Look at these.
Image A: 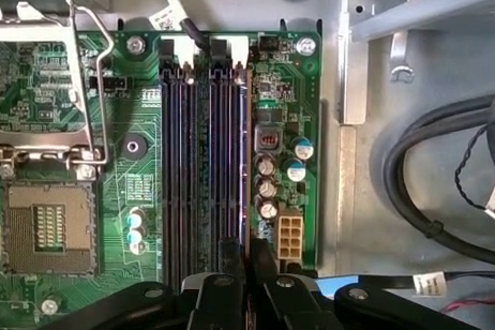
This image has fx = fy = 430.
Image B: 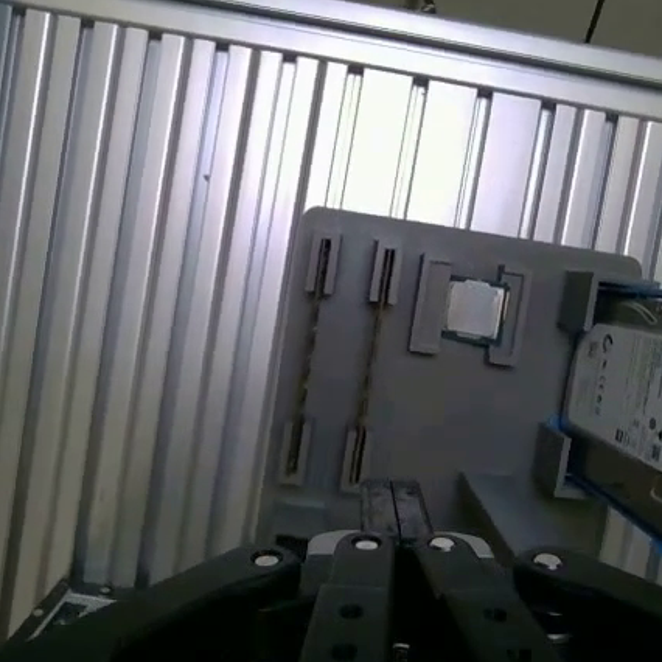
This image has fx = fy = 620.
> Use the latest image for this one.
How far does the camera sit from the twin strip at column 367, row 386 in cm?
36.1 cm
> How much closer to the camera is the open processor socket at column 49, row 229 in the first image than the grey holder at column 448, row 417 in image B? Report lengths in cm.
17.9 cm
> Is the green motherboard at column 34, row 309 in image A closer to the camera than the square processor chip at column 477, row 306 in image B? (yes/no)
yes
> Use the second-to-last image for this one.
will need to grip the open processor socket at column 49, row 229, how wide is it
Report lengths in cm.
4.0 cm
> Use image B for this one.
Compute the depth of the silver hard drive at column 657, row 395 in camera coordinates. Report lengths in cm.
27.2 cm
